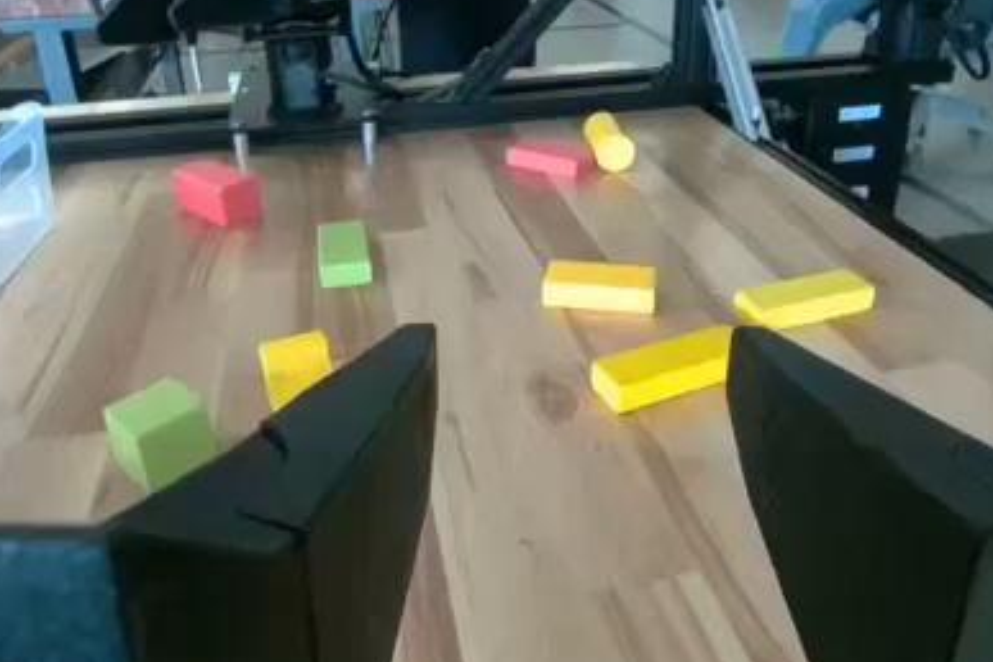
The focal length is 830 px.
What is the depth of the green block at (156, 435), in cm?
32.5
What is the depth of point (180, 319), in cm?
46.1
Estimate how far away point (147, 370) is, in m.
0.417
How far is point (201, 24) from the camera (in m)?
0.499
